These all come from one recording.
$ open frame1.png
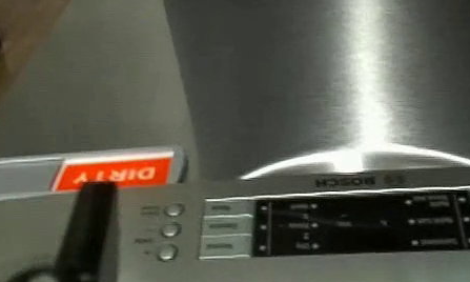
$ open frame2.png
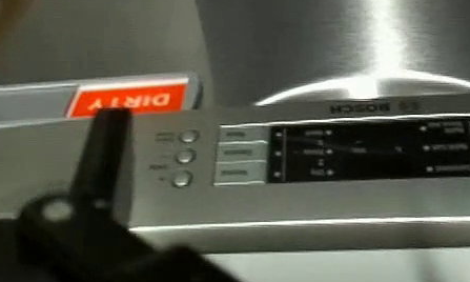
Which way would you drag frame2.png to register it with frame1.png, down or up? down
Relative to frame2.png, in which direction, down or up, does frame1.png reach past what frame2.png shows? up
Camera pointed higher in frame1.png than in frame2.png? yes
